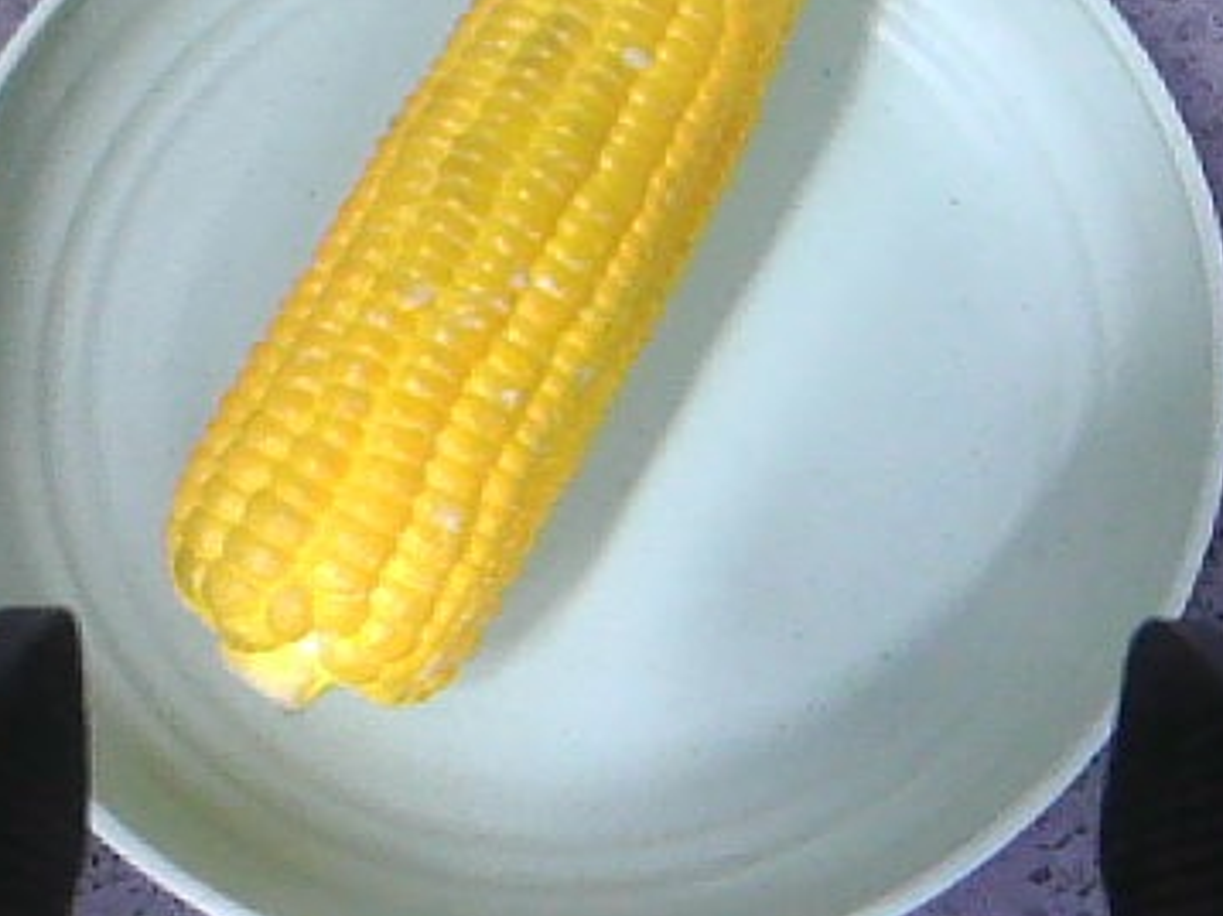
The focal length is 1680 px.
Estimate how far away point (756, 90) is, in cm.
24.7
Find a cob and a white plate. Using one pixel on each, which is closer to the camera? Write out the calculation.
Cob: pixel (380, 469), depth ≈ 21.5 cm
White plate: pixel (797, 661), depth ≈ 25.2 cm
Compare the depths: 21.5 < 25.2
Closer to the camera: cob
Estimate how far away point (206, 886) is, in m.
0.222
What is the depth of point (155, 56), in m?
0.281
